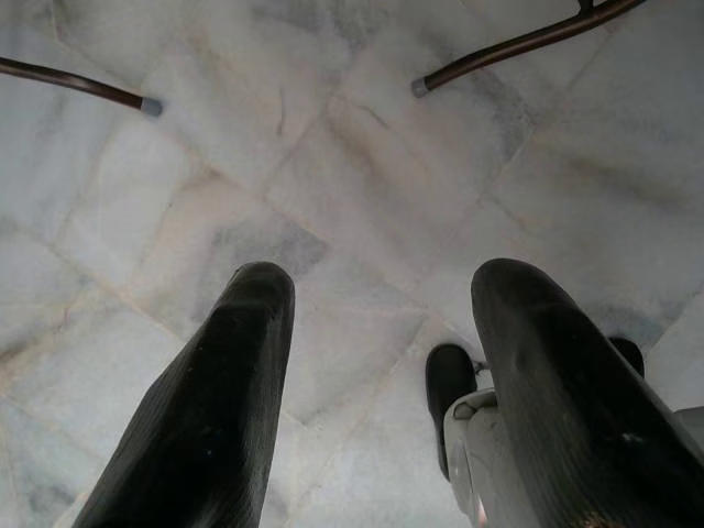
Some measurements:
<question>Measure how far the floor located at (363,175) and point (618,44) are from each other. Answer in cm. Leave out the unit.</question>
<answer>42.5</answer>
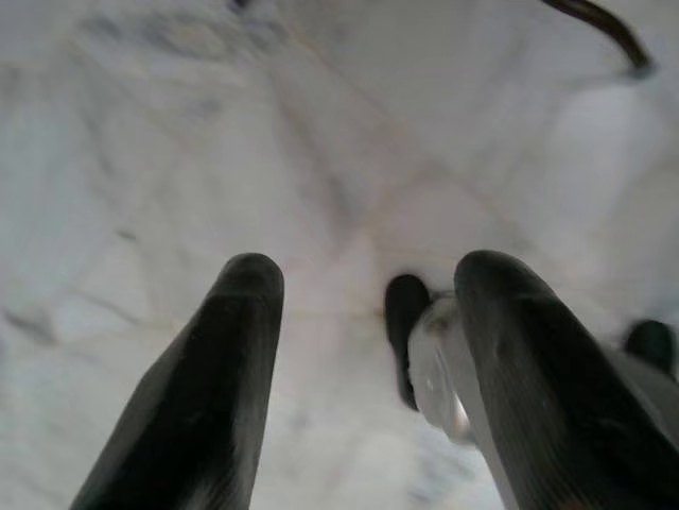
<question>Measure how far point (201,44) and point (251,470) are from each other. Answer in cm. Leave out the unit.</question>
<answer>79.9</answer>
